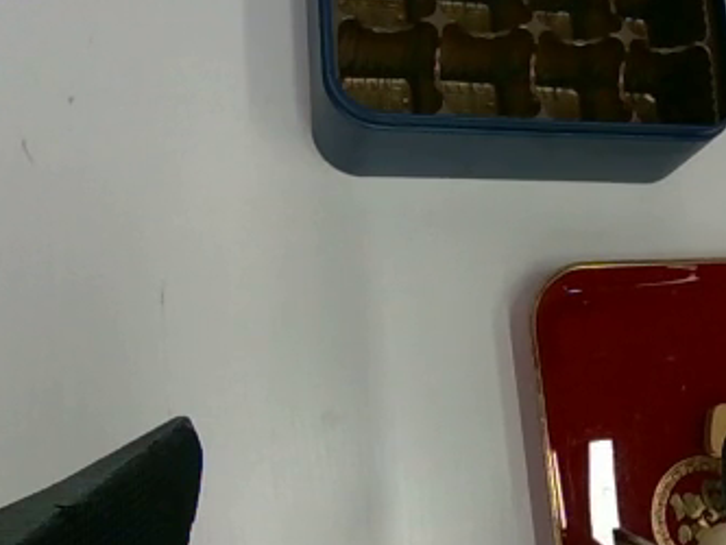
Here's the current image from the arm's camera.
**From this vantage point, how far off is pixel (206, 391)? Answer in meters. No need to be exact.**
0.36 m

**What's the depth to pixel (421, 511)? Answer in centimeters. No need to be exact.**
35 cm

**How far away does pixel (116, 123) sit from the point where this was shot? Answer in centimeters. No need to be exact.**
38 cm

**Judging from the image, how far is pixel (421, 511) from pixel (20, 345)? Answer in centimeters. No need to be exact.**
17 cm

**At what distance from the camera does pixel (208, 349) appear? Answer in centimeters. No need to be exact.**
36 cm

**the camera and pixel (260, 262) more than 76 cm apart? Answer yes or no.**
no

